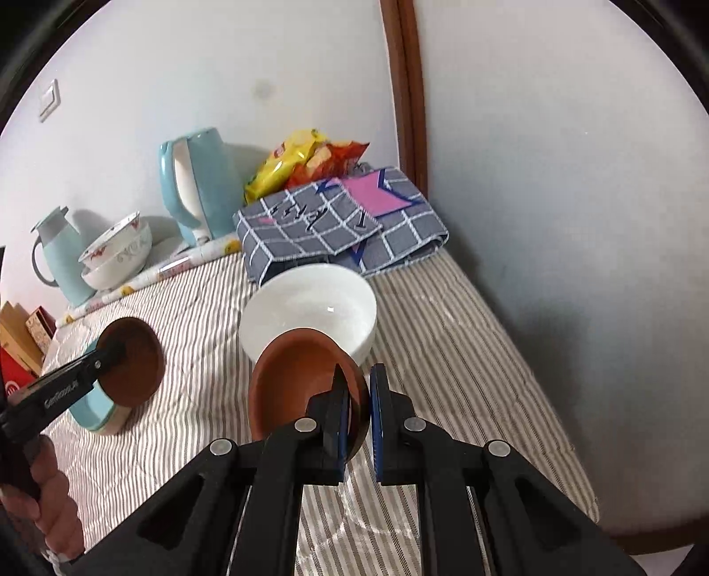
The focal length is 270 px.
- How far into the scene is the spot at 312,413, counting from the camera in cm? Just the number.
= 9
- Looking at this photo, is the spot at 127,249 or the spot at 412,137 farther from where the picture was taken?
= spot at 412,137
- More than 10 centimeters between the camera and the spot at 222,410? Return a boolean.
= true
- Between the spot at 279,232 and the spot at 413,80, which is at greater depth?
= spot at 413,80
- Please tell me the depth of the spot at 174,103 as seen from the camera. Give it in cm. Just the number.
= 35
- how far is the spot at 127,249 from the spot at 222,410 in real life
Give it in cm. Just the number.
= 39
